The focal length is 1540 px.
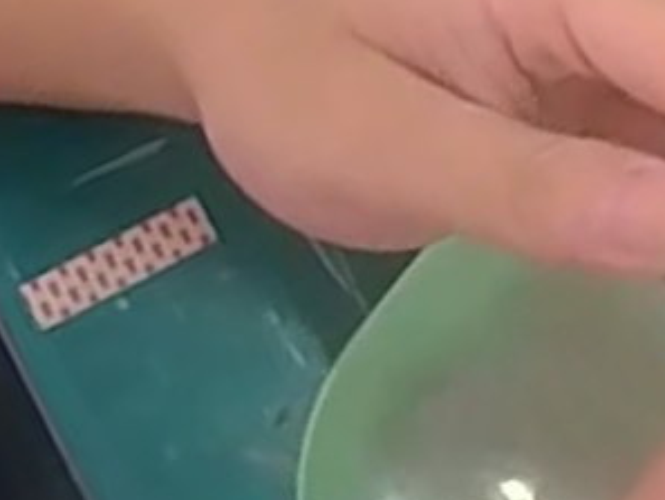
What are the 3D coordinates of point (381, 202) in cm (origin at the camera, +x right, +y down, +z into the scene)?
(0.8, -0.7, 23.5)

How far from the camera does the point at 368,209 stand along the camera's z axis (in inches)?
9.38

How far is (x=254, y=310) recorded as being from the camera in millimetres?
355

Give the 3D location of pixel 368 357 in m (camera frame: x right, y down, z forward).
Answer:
(0.008, 0.023, 0.331)

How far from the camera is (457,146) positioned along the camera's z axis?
22.2cm

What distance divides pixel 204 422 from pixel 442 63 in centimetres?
14.4

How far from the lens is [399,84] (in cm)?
22.9

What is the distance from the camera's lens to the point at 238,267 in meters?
0.36

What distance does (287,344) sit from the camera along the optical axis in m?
0.35

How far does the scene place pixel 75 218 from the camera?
0.37m

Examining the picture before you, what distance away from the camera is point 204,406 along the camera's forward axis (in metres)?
0.35

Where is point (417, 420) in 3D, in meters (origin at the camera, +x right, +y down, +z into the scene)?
(0.018, 0.036, 0.328)

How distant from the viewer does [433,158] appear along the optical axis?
0.22 meters

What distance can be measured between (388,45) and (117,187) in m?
0.15
